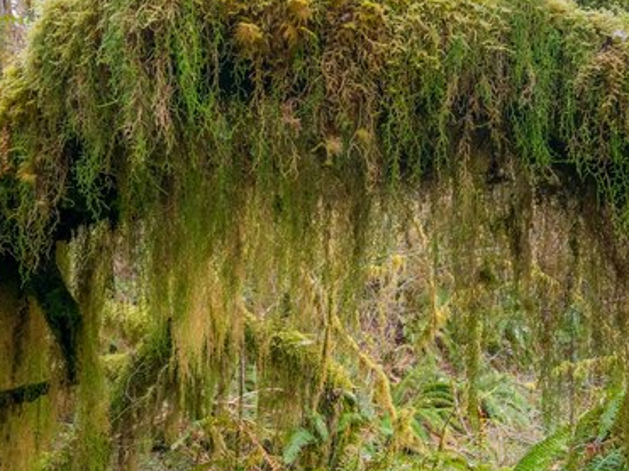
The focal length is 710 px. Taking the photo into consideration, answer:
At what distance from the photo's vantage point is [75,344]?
3043 millimetres

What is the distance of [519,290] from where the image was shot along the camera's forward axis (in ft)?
8.65

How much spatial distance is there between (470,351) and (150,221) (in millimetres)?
1412

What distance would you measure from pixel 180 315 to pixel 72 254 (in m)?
0.53

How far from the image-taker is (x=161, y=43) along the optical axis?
7.50 ft

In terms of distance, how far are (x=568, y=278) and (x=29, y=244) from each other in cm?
192

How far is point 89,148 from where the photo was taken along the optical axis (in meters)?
2.50

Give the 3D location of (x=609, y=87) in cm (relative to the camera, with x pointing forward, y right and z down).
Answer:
(224, 98, -49)

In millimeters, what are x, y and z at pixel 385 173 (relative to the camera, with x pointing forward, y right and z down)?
(2439, 251, -215)

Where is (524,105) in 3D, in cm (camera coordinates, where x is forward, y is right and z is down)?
(229, 70, -43)

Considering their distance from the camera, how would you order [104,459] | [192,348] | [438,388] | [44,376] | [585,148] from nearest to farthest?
[585,148]
[44,376]
[192,348]
[104,459]
[438,388]

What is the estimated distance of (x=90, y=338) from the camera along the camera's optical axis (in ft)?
10.4

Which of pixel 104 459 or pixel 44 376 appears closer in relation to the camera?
pixel 44 376

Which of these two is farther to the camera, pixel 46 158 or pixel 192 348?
pixel 192 348

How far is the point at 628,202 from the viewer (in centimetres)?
224

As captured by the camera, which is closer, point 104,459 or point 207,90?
point 207,90

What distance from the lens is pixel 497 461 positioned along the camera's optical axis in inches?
256

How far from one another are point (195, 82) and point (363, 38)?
0.55 metres

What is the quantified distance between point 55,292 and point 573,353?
6.68 ft

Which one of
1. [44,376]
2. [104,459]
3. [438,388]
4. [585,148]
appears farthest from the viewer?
[438,388]

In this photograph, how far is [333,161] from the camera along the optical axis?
2.40 meters

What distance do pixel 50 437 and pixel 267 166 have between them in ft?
5.80

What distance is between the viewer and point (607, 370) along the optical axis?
2681 millimetres
